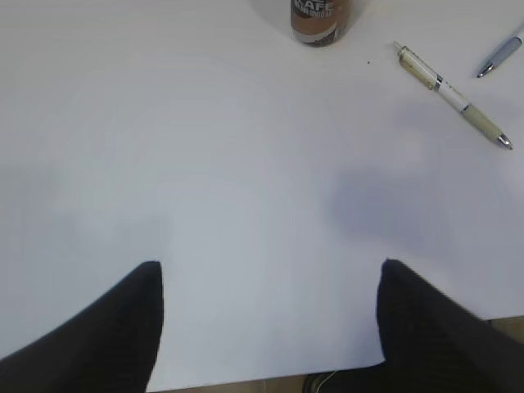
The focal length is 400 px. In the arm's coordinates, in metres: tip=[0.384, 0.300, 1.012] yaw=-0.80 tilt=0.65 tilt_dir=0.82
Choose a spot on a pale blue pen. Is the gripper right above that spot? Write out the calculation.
Pale blue pen: at (513, 42)
Where the gripper would land: (275, 297)
Offset right in the image ~ 0.231 m
Offset up in the image ~ 0.240 m
Image right, in the arm's axes = (cos(yaw), sin(yaw)) = (cos(-0.80), sin(-0.80)) = (0.697, -0.717)
Image up, in the arm's axes = (-sin(yaw), cos(yaw)) = (0.717, 0.697)
Move = offset right * image right + offset up * image up = 0.231 * (0.697, -0.717) + 0.240 * (0.717, 0.697) = (0.333, 0.002) m
New position = tip + move = (0.384, 0.300) + (0.333, 0.002) = (0.717, 0.302) m
Distance to move = sqrt(0.333**2 + 0.002**2) = 0.333 m
Lined up (within 0.02 m)? 0.333 >= 0.02, so no
